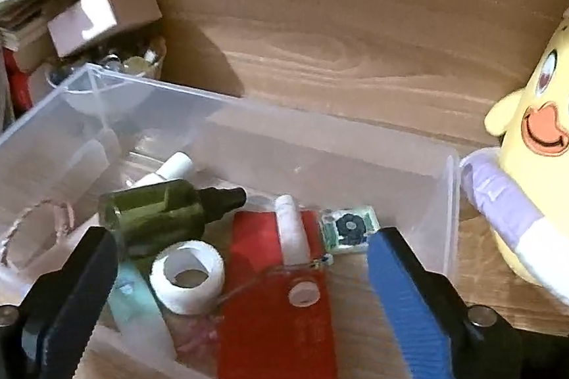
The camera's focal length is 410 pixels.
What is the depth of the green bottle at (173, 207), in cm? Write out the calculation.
True size ~ 3.5 cm
Edges: (168, 181), (180, 242)
Size in pixels = sqrt((180 - 168)**2 + (242 - 181)**2) = 62 px
Distance from the camera = focal length * true size / size in pixels = 410 * 3.5 / 62 = 23.1 cm
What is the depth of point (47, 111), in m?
0.250
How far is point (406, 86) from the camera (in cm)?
31.2
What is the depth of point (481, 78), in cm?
28.0
